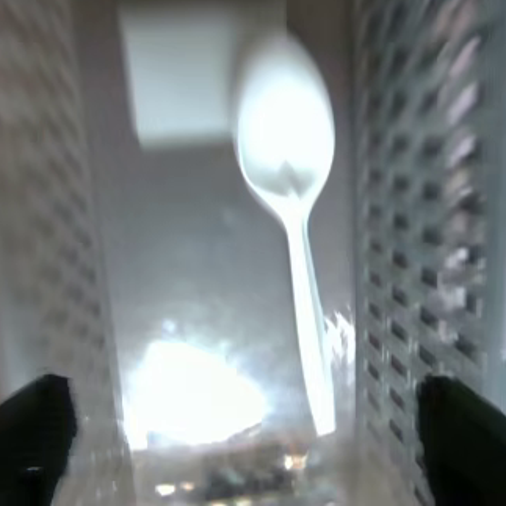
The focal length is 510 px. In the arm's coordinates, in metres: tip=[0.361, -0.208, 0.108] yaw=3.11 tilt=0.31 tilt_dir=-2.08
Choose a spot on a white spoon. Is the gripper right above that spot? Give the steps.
White spoon: pixel (284, 138)
Spot straight below the gripper: (196, 257)
Gap right in the picture ≈ 0.035 m
Gap up in the picture ≈ 0.047 m
Picture right, in the arm's axes = (cos(yaw), sin(yaw)) = (cos(3.11), sin(3.11)) = (-1.000, 0.032)
Picture up, in the arm's axes = (-sin(yaw), cos(yaw)) = (-0.032, -1.000)
Move = gap right · picture right + gap up · picture up = 0.035 · (-1.000, 0.032) + 0.047 · (-0.032, -1.000) = (-0.037, -0.046) m
New position = tip + move = (0.361, -0.208) + (-0.037, -0.046) = (0.324, -0.254) m
Distance to move = √((-0.037)² + (-0.046)²) = 0.059 m
Lined up (within 0.02 m)? 0.059 ≥ 0.02, so no
